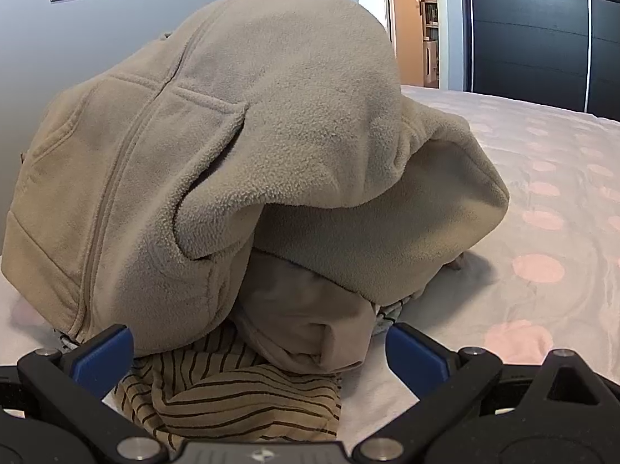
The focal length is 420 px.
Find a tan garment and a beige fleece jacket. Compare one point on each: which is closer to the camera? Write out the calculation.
Tan garment: at (304, 314), depth ≈ 28.0 cm
Beige fleece jacket: at (260, 159), depth ≈ 20.0 cm
Depths: 20.0 < 28.0
Closer: beige fleece jacket
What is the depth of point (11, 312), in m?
0.43
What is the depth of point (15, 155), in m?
1.20
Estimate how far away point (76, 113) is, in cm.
35.6
